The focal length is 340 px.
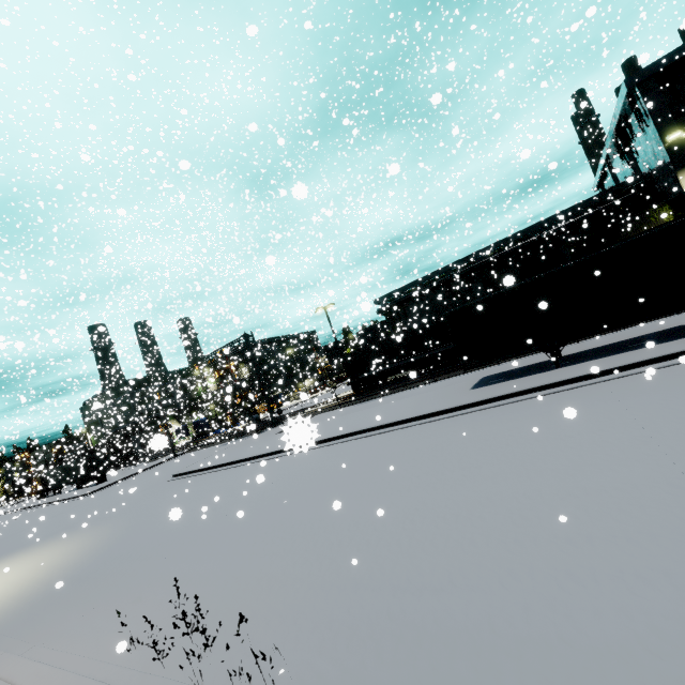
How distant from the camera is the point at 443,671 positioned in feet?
10.8

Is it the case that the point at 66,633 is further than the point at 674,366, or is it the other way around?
the point at 674,366

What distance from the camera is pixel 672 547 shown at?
3770 millimetres

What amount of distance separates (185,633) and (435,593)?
12.2ft

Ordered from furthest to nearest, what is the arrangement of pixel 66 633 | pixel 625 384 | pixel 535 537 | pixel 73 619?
pixel 625 384 → pixel 73 619 → pixel 66 633 → pixel 535 537

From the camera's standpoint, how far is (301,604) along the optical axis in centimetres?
510

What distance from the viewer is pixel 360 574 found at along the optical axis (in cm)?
530

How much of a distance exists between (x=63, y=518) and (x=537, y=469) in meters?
29.7

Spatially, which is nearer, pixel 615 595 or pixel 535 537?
pixel 615 595

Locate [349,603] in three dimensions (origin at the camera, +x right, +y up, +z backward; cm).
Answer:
(10, -361, -475)

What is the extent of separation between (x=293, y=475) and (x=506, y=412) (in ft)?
25.4

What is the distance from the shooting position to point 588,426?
25.3 feet

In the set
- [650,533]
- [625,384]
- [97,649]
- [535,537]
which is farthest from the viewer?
[625,384]

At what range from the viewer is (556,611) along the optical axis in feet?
11.5

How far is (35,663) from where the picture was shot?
5.55 m

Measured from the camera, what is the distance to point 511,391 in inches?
482

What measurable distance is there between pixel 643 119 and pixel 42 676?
42.9 meters

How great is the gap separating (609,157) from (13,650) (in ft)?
182

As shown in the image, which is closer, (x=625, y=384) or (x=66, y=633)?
(x=66, y=633)

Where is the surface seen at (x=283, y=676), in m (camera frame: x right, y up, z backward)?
(-0.68, -3.83, -3.92)

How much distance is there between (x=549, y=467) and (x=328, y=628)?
4806 millimetres

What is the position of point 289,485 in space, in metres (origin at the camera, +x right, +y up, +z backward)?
(-1.79, -4.84, -11.60)

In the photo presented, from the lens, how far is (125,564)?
9625mm
